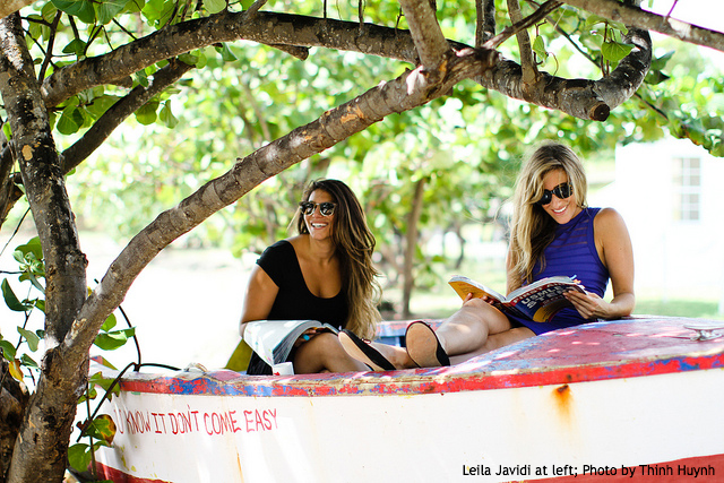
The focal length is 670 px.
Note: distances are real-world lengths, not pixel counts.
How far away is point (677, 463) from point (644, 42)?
4.98ft

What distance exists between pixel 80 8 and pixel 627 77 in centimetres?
183

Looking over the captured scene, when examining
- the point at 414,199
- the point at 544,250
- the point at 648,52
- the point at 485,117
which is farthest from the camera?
the point at 414,199

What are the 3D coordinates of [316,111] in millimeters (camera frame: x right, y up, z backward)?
(-413, 1174, -6066)

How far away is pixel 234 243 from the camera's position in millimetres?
7188

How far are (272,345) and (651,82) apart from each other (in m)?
2.25

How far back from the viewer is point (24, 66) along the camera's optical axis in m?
2.71

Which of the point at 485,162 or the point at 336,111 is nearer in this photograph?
the point at 336,111

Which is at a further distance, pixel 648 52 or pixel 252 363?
pixel 252 363

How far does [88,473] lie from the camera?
3248mm

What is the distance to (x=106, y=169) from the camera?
6938mm

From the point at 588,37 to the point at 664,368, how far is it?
1.84 metres

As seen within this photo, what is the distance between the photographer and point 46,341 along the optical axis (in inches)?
103

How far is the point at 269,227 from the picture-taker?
692cm

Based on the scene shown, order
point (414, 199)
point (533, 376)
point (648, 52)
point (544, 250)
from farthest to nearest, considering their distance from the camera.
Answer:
point (414, 199) > point (544, 250) > point (648, 52) > point (533, 376)

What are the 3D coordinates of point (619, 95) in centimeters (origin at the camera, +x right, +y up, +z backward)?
(82, 47, -215)

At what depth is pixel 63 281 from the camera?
261 cm

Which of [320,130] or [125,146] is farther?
[125,146]

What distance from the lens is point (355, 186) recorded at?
638 cm

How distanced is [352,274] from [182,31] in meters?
1.43

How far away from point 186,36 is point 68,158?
3.01 feet

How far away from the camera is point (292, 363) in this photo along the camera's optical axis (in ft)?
9.10

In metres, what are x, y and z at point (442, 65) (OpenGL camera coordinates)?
(0.21, 0.46, -1.76)
